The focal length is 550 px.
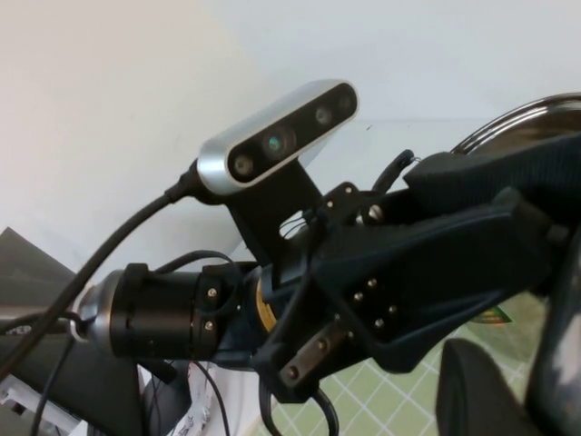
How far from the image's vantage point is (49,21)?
112.6 cm

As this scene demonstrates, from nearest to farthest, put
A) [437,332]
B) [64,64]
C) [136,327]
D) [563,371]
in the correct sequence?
[563,371]
[437,332]
[136,327]
[64,64]

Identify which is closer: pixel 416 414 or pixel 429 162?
pixel 429 162

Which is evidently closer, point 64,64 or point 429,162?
point 429,162

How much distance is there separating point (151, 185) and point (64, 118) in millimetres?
232

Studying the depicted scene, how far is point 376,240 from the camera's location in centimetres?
19.6

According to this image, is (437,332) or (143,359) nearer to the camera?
(437,332)

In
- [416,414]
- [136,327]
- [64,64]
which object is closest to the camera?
[136,327]

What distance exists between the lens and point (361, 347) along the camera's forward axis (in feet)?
0.70

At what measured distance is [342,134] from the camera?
4.111 feet

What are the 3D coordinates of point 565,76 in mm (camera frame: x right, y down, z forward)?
(312, -173, 627)

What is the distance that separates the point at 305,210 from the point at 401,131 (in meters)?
0.79

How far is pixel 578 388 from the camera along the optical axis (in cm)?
9.9

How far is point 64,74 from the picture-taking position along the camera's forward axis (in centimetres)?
116.3

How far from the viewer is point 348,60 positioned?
0.98 meters

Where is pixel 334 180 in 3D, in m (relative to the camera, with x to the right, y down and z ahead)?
(0.094, -0.102, 1.130)

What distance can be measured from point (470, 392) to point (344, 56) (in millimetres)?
947

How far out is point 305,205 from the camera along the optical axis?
0.950 feet

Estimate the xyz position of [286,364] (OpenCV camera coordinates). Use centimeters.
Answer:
(-0.1, 5.1, 21.0)

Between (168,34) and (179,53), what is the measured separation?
4.4 cm

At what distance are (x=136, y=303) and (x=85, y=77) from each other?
96.9 cm

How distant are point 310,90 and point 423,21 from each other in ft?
1.67

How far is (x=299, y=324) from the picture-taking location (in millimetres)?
213
